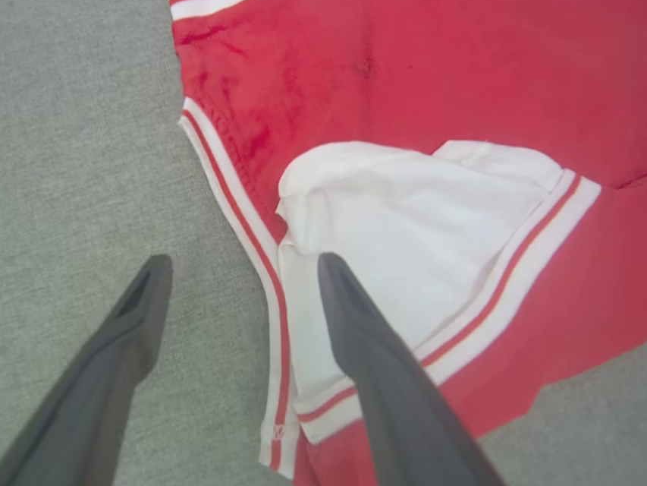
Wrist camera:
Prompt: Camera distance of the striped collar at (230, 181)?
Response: It's 166 millimetres away.

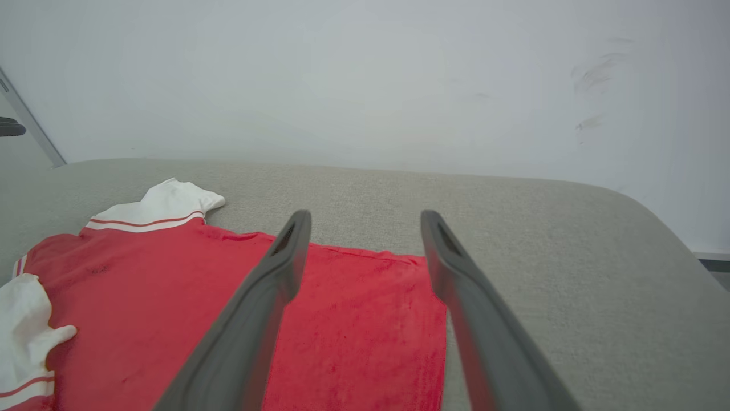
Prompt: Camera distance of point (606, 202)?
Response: It's 363 millimetres away.

